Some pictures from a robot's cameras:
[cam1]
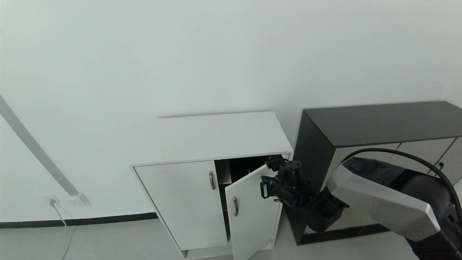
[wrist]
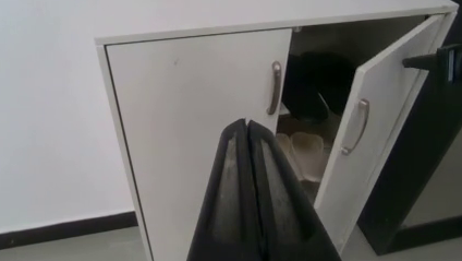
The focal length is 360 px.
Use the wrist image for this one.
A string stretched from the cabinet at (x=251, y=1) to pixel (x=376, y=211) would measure 33.2 inches.
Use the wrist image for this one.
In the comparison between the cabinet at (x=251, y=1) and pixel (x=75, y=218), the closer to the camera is the cabinet at (x=251, y=1).
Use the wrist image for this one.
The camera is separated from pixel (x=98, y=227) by 44.9 inches.
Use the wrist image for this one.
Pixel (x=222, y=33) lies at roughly 19.4 inches from the camera.
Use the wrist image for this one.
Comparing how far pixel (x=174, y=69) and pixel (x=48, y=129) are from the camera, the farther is pixel (x=48, y=129).
